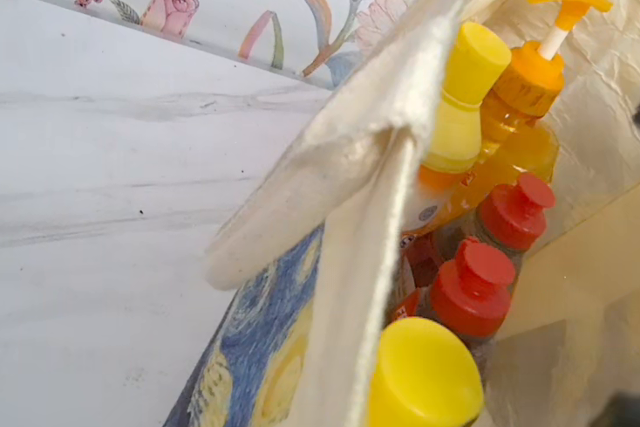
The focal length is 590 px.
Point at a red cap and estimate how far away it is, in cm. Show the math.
Location: (473, 282)
Edges: (440, 270), (508, 309)
Size in the image = sqrt((508 - 440)^2 + (309 - 270)^2) = 78 px
Physical size: about 3.0 cm
Depth = focal length * physical size / size in the image = 590 * 3.0 / 78 = 22.7 cm
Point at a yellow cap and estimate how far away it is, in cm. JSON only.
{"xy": [479, 56], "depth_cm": 25.9}
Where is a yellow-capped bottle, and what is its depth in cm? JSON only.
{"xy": [426, 383], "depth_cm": 12.8}
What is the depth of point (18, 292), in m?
0.379
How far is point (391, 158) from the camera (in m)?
0.097
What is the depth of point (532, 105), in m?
0.315
